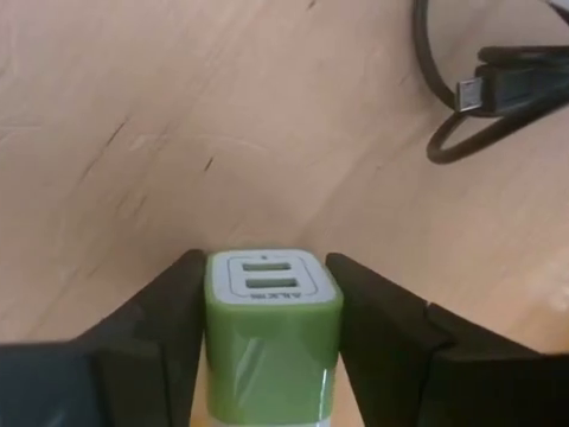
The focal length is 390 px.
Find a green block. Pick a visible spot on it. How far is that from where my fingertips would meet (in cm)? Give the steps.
Where the fingertips would meet: pixel (265, 278), depth: about 10.9 cm
Green block: pixel (272, 291), depth: about 8.4 cm
Forward = object depth - fingertip depth = 8.4 - 10.9 = -2.5 cm
Right of the fingertips: about -0.1 cm
Down from the fingertips: about -0.2 cm
Straight-line distance = sqrt(forward^2 + right^2 + down^2) = sqrt((-2.5)^2 + (-0.1)^2 + (-0.2)^2) = 2.5 cm
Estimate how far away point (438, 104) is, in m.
0.102
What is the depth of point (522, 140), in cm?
11.1
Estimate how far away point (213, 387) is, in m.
0.087
